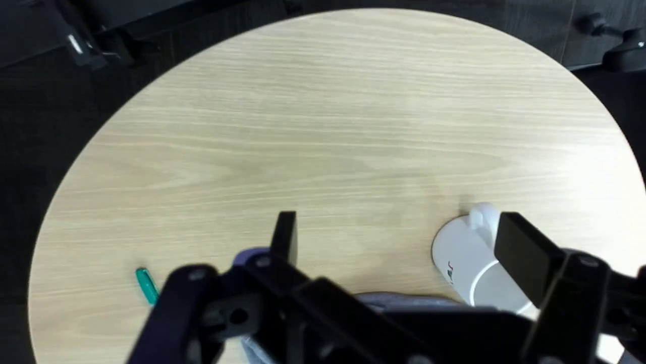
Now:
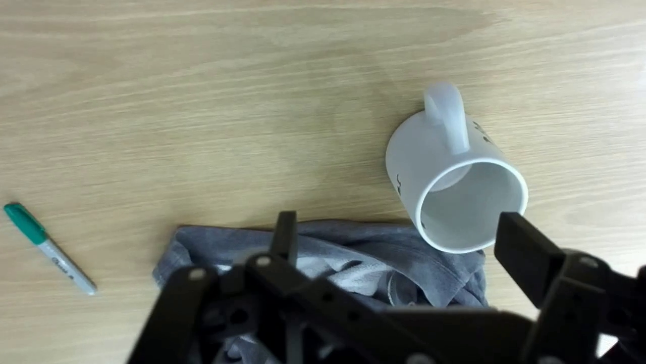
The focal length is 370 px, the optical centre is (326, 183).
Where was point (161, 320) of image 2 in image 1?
on the gripper
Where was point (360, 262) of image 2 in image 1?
hidden
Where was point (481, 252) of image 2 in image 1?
hidden
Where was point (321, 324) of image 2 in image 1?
on the gripper
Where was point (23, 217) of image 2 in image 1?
[147, 279]
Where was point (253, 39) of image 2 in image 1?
[357, 163]
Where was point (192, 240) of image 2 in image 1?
hidden
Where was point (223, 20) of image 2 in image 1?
[340, 150]
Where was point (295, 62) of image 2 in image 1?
[381, 179]
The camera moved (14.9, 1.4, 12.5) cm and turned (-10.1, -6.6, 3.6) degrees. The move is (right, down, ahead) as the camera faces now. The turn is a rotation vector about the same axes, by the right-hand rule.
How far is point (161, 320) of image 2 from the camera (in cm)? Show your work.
Match in image 1: it moves with the camera, so can't triangulate
Depth by eye: about 8.9 cm
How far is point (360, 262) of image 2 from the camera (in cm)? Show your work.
Match in image 1: hidden, so can't triangulate
Depth by eye: about 41.9 cm
